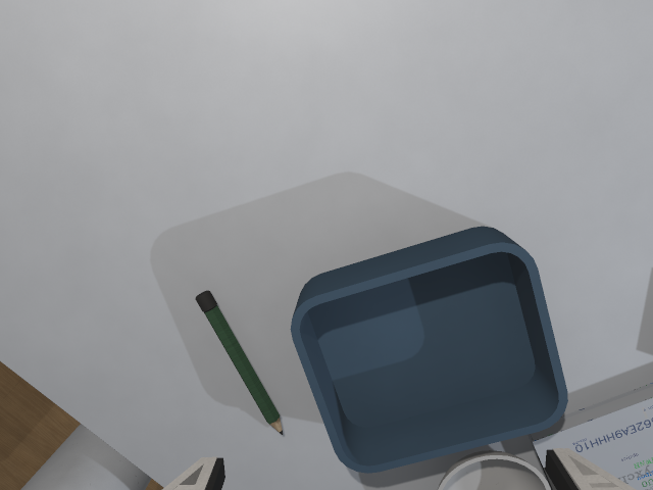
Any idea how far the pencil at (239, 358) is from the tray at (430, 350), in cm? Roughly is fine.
About 13 cm.

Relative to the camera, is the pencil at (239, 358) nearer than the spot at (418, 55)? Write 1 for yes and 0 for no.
0

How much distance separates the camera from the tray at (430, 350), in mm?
About 330 mm.

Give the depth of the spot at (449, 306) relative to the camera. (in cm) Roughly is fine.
About 32 cm.

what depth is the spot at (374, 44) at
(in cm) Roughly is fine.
About 29 cm.

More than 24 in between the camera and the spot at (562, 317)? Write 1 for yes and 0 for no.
0

